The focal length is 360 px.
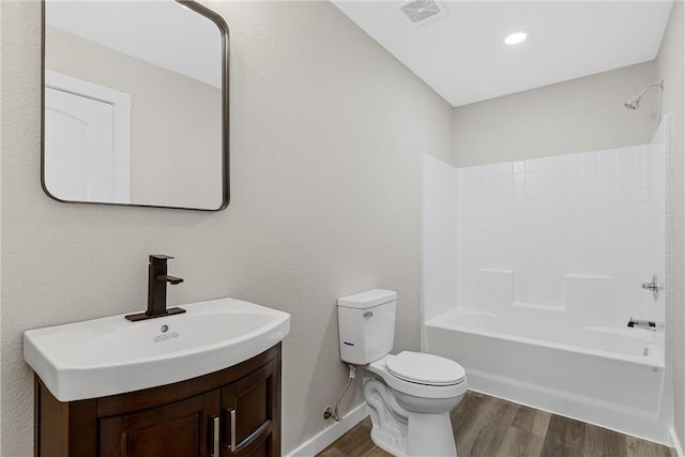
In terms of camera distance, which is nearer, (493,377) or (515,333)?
(493,377)

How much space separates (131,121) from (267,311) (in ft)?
2.67

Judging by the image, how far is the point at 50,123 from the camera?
1.07 meters

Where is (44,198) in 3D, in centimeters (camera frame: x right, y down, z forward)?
(-87, -9, 106)

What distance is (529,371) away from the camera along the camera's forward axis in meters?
2.56

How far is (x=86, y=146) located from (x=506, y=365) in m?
2.79

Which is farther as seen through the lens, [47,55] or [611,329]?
[611,329]

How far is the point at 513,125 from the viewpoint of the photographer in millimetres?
3334

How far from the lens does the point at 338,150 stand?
2.16 metres

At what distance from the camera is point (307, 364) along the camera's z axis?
1916 mm

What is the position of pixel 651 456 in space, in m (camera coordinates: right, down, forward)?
(1.71, 1.26, 2.02)

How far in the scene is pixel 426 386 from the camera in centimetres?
183

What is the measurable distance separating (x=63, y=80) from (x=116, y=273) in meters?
0.61

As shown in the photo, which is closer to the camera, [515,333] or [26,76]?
[26,76]

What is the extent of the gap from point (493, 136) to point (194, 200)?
2951 mm

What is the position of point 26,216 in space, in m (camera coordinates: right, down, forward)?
(-0.89, -0.03, 1.03)

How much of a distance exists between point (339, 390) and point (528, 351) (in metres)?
1.38

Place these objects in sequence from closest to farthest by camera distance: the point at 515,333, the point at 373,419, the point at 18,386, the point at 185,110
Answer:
1. the point at 18,386
2. the point at 185,110
3. the point at 373,419
4. the point at 515,333

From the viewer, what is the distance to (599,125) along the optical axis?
293 centimetres

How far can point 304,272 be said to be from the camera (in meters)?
1.90

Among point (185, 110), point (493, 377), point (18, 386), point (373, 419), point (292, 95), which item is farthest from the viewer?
point (493, 377)

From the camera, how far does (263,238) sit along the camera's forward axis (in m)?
1.69

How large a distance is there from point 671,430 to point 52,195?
3.20 m
